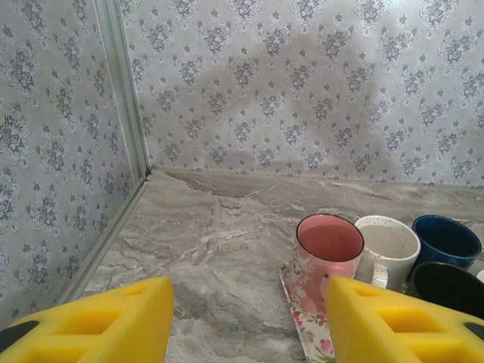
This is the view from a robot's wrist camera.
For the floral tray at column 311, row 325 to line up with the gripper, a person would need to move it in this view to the left.
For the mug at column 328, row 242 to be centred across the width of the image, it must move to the left.
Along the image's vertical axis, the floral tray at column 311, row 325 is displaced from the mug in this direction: down.
